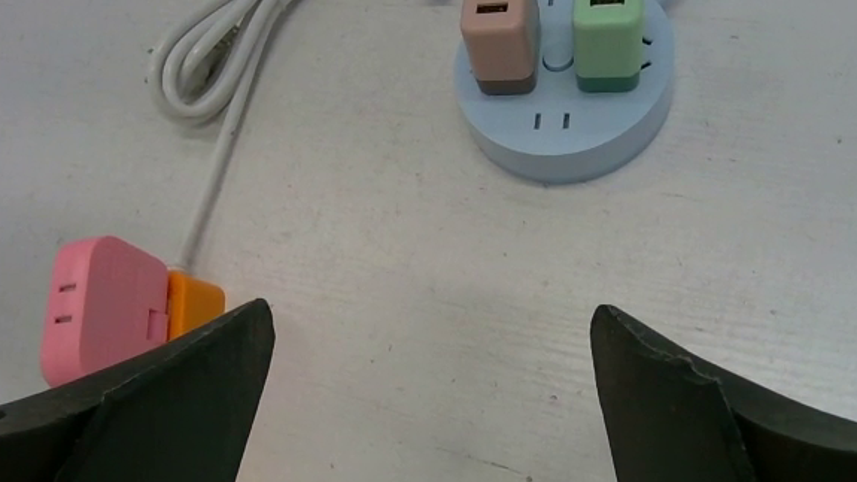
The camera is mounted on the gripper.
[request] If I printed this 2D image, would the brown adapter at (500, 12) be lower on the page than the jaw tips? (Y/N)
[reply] N.
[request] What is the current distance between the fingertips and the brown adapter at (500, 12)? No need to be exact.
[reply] 140 mm.
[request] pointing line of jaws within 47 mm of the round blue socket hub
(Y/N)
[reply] N.
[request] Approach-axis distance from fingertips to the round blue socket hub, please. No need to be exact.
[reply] 120 mm.
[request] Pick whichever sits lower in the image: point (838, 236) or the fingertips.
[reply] The fingertips.
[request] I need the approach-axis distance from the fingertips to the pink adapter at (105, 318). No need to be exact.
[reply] 45 mm.
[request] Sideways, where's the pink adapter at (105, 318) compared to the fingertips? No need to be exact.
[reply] 135 mm left.
